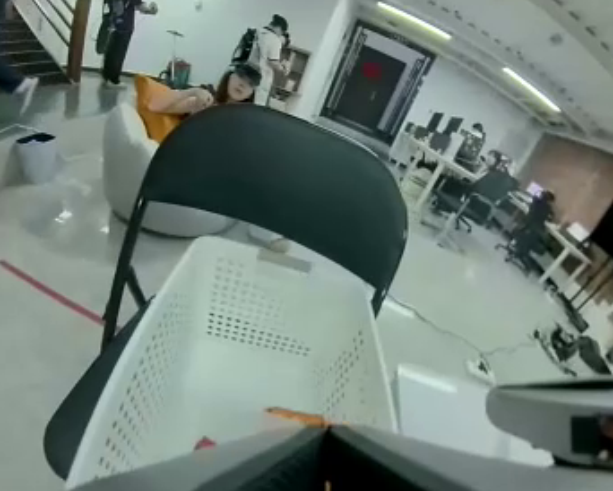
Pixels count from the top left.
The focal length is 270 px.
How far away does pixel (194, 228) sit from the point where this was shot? around 128.9 cm
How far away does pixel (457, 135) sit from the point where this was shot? around 280.6 cm
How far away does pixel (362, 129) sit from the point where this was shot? around 598.9 cm
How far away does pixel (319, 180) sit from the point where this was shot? around 41.7 cm
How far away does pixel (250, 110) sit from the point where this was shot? around 40.9 cm
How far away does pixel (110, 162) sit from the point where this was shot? around 109.5 cm
